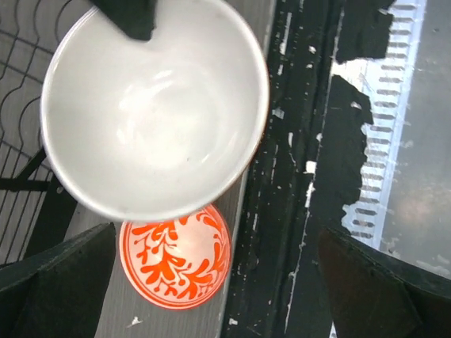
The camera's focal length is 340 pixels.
1. Tell me which way, left or right, the TCP should go for the bowl located at (154, 104).
left
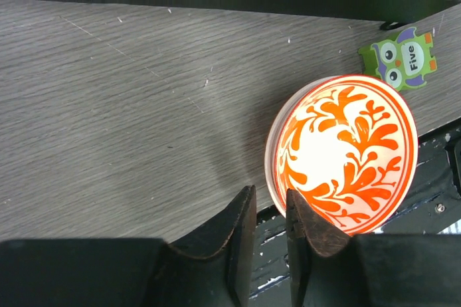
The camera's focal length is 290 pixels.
2. Tell me which way, left or right, the TCP should go for the green owl located at (400, 61).
right
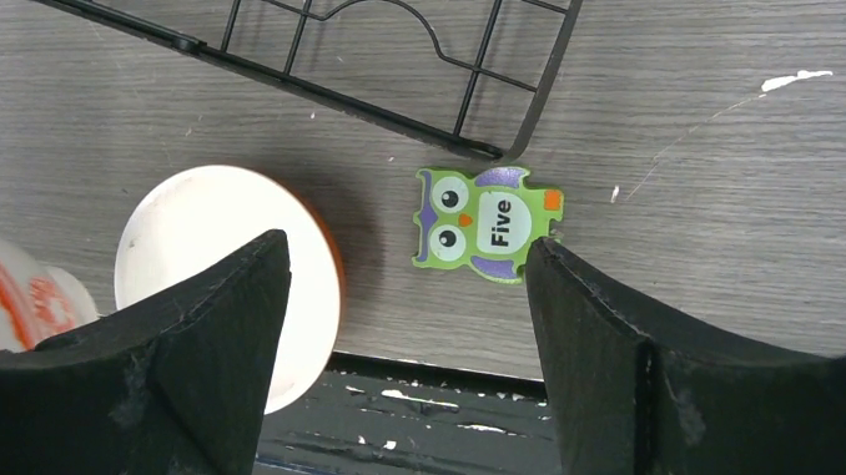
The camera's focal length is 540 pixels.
3. Tell me which way, left or right, the TCP should go for the green owl located at (481, 220).
right
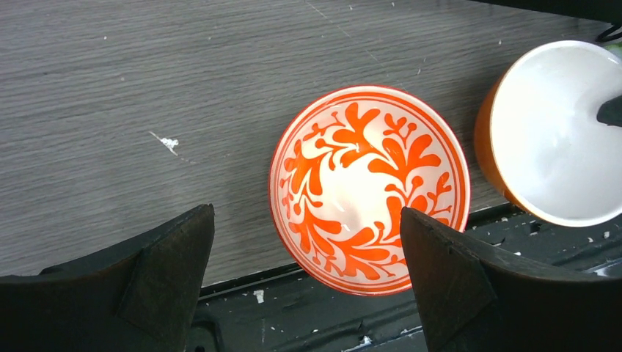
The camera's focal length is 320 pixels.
4. Tell me which way, left or right, the TCP should go for the bowl located at (368, 160).
right
